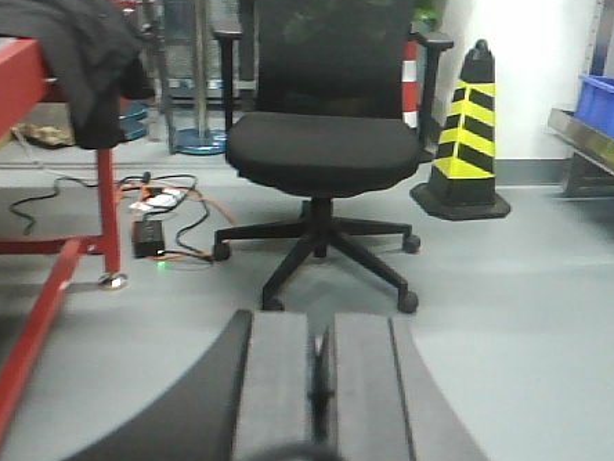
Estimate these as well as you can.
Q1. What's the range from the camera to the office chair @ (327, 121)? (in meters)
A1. 1.841 m.

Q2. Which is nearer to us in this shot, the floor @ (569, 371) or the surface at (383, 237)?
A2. The floor @ (569, 371).

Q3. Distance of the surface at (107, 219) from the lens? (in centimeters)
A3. 182.0 cm.

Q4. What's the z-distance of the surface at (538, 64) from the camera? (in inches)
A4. 98.2 in.

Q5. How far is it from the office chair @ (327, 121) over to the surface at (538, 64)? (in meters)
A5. 1.077 m.

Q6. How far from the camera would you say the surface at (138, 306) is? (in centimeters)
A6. 179.1 cm.

